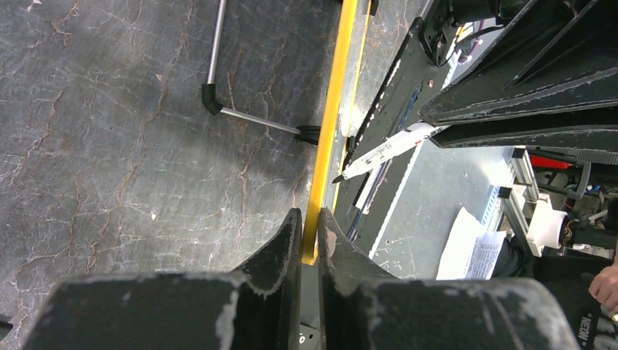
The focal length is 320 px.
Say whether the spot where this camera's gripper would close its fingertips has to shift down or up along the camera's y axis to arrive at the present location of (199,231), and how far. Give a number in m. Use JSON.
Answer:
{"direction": "down", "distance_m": 0.029}

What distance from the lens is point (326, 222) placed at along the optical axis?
0.394 ft

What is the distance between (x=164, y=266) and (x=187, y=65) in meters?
0.163

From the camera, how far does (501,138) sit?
140 millimetres

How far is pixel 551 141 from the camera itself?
0.132 metres

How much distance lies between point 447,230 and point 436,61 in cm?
30.9

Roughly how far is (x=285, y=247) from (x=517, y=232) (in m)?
0.982

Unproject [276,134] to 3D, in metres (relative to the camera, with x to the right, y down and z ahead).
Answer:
(-0.037, -0.041, 0.311)

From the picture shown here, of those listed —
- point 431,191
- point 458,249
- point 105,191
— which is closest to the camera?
point 105,191

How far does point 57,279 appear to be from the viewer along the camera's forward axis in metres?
0.211

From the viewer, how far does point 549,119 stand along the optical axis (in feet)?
0.428

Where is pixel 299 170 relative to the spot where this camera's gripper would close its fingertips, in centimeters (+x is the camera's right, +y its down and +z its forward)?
(-1.4, -2.5, 18.8)

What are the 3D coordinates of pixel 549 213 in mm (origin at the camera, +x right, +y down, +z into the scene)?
(681, 108, 903)

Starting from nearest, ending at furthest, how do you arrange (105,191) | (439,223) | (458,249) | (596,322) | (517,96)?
(517,96) < (105,191) < (439,223) < (458,249) < (596,322)

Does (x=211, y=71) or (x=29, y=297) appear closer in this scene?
(x=29, y=297)

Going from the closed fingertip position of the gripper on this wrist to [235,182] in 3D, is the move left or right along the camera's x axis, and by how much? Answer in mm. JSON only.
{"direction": "left", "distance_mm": 70}

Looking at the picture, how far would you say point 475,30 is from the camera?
0.547 metres

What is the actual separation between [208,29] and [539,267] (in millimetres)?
1113

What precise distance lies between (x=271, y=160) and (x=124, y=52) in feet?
0.485

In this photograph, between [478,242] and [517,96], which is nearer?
[517,96]

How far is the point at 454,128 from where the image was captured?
0.153 m

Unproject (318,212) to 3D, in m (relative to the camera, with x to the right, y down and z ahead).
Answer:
(0.002, 0.016, 0.135)

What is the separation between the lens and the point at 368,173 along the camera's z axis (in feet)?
1.371

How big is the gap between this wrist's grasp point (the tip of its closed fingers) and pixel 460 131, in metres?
0.083

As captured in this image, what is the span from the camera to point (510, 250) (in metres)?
0.939

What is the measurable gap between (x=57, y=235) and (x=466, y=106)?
25.6cm

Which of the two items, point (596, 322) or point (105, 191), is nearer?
point (105, 191)
